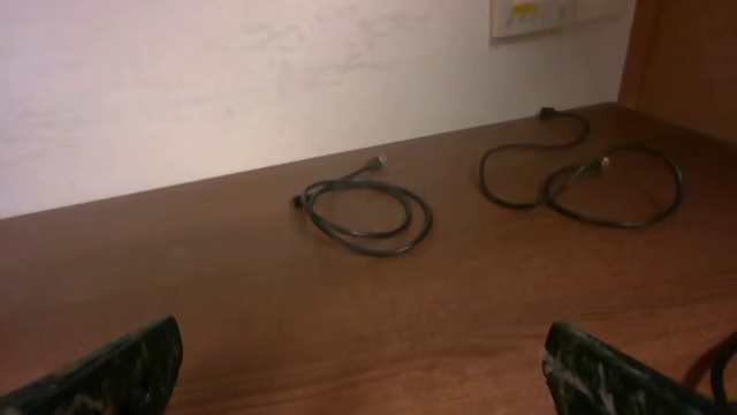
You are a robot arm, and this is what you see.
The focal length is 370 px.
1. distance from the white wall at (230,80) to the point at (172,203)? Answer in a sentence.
As the crow flies, the white wall at (230,80) to the point at (172,203) is 20.0 centimeters.
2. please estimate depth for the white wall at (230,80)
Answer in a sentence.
Relative to the camera, the white wall at (230,80) sits at a depth of 54.1 centimeters.
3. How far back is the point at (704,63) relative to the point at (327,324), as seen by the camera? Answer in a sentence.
The additional distance from the camera to the point at (704,63), beyond the point at (327,324), is 19.5 centimeters.
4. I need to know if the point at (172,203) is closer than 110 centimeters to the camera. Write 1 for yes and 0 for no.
1
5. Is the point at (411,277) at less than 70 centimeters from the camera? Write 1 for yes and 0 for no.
1
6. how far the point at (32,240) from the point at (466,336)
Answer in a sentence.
The segment joining the point at (32,240) and the point at (466,336) has a length of 58.9 centimeters.
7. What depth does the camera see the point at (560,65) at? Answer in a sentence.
From the lens, the point at (560,65) is about 61.2 centimeters away.
